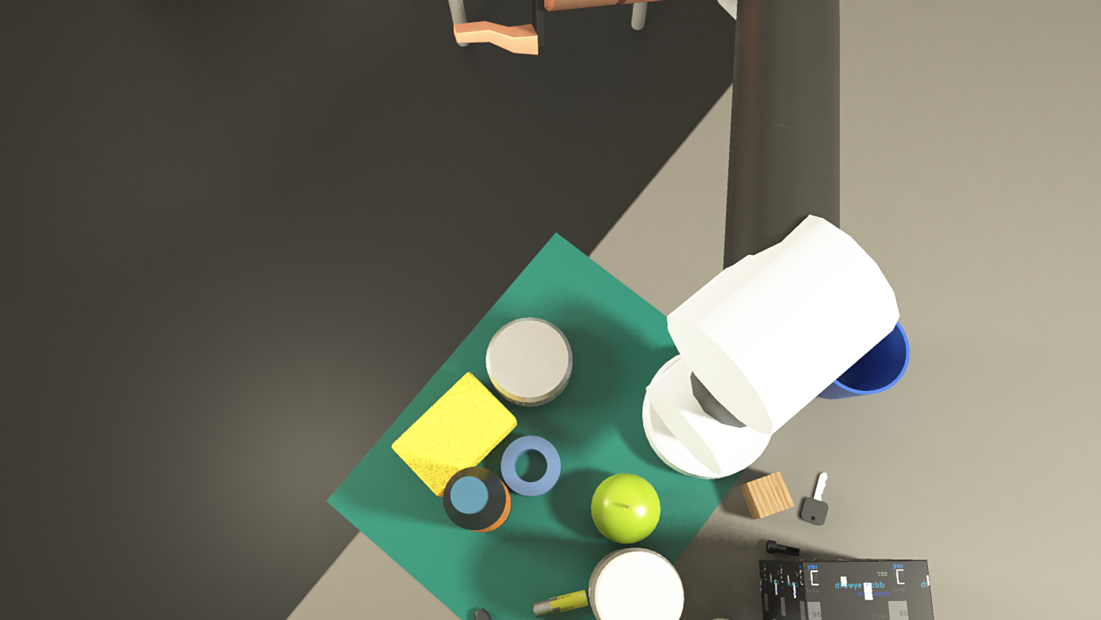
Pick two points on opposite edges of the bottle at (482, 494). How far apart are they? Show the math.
Physical span ≈ 5.3 cm
Endpoints: (454, 523), (499, 478)
Span in the image = √((499 − 454)² + (523 − 478)²) = 64 px
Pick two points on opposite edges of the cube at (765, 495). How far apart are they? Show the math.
Physical span ≈ 4.1 cm
Endpoints: (746, 503), (787, 488)
Span in the image = √((787 − 746)² + (503 − 488)²) = 44 px
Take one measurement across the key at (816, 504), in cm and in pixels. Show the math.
Physical span ≈ 4.9 cm
Endpoints: (811, 522), (825, 473)
Span in the image = √((825 − 811)² + (522 − 473)²) = 51 px
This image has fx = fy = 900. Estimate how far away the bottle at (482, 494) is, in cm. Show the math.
Depth = focal length × physical span ÷ span in the image = 900 × 5.3 ÷ 64 = 74.5 cm
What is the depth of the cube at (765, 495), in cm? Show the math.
Depth = focal length × physical span ÷ span in the image = 900 × 4.1 ÷ 44 = 83.9 cm
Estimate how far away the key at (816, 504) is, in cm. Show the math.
Depth = focal length × physical span ÷ span in the image = 900 × 4.9 ÷ 51 = 86.5 cm
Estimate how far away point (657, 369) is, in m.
0.913
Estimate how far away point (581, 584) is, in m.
0.860
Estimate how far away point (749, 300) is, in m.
0.523
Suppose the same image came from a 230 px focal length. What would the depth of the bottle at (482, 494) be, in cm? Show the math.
Depth = focal length × physical span ÷ span in the image = 230 × 5.3 ÷ 64 = 19.0 cm
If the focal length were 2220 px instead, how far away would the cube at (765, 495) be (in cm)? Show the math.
Depth = focal length × physical span ÷ span in the image = 2220 × 4.1 ÷ 44 = 206.9 cm
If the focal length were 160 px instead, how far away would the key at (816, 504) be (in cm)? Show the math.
Depth = focal length × physical span ÷ span in the image = 160 × 4.9 ÷ 51 = 15.4 cm
